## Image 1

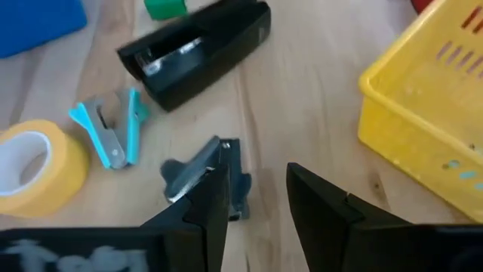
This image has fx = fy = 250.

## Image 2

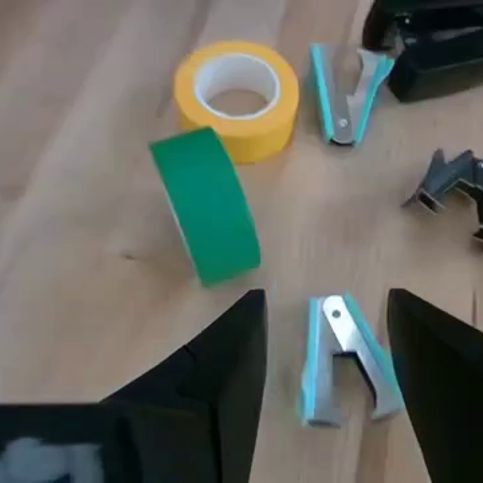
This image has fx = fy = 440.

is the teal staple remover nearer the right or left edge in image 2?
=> Right
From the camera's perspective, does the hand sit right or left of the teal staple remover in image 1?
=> Right
